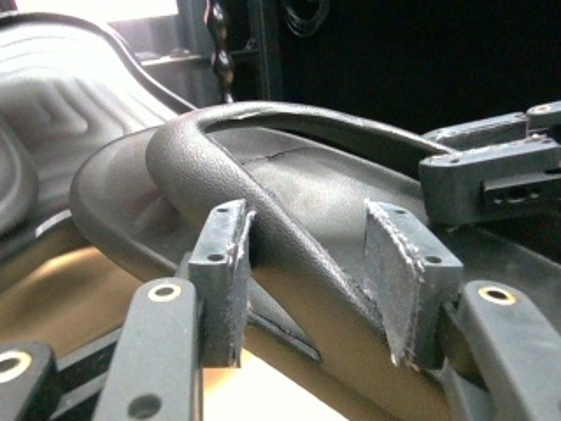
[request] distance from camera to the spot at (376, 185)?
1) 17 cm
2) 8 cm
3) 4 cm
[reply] 1
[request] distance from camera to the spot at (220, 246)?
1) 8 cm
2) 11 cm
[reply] 1
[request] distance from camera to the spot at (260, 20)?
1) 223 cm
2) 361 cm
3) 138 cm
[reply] 3
